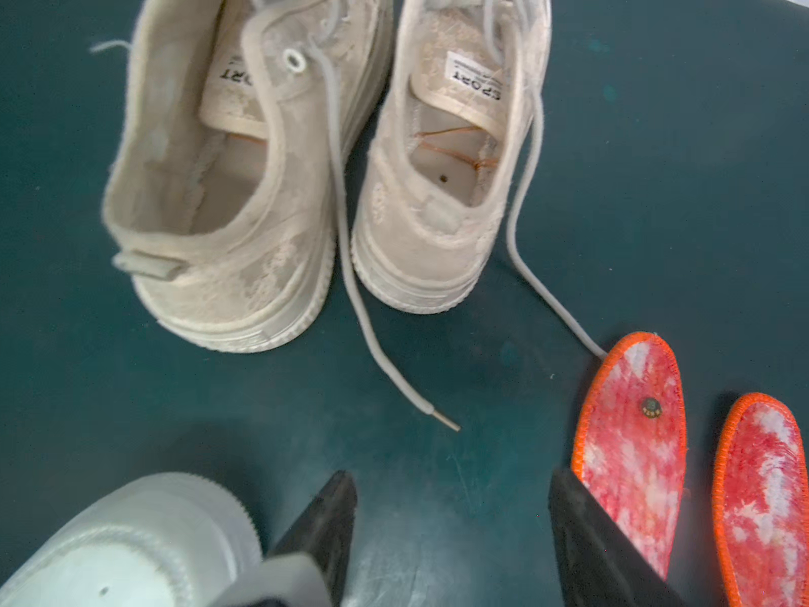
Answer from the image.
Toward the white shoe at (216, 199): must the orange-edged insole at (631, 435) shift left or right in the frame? left
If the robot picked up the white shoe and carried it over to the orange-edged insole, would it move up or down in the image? down
